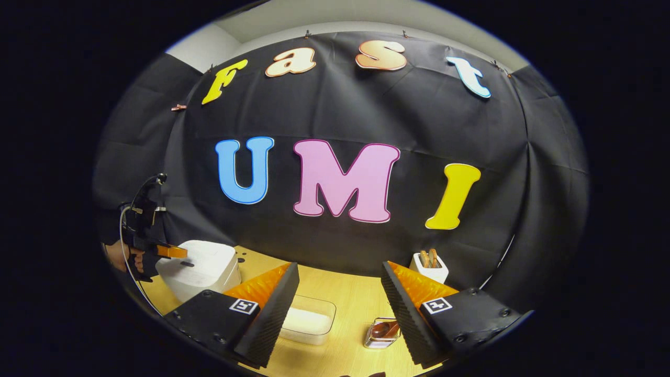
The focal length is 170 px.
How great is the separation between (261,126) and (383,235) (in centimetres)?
66.5

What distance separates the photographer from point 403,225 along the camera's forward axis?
0.581m

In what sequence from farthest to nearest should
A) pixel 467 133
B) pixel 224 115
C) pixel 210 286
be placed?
pixel 224 115, pixel 467 133, pixel 210 286

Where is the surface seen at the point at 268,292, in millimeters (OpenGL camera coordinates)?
(-45, -75, -87)

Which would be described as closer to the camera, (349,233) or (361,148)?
(361,148)

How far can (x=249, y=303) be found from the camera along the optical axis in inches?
2.55

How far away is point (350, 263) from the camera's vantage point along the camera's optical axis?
67.8 centimetres

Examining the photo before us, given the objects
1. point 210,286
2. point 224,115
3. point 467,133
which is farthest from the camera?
point 224,115

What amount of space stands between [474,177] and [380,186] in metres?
0.381

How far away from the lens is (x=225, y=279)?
355 millimetres

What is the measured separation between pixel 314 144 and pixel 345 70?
0.364 metres

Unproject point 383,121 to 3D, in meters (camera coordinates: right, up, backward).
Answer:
(0.161, 0.274, -0.499)

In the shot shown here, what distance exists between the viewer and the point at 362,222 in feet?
1.969

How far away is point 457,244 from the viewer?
556mm

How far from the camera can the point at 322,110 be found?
1.681 feet

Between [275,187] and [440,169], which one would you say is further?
[275,187]

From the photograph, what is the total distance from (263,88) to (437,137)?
27.68 inches

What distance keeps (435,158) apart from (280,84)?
0.663 meters

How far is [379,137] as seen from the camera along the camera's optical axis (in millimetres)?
513

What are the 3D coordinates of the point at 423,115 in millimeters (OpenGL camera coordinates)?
(302, 308, -465)

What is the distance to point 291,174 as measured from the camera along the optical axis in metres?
0.582

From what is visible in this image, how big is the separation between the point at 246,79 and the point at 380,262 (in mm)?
1079
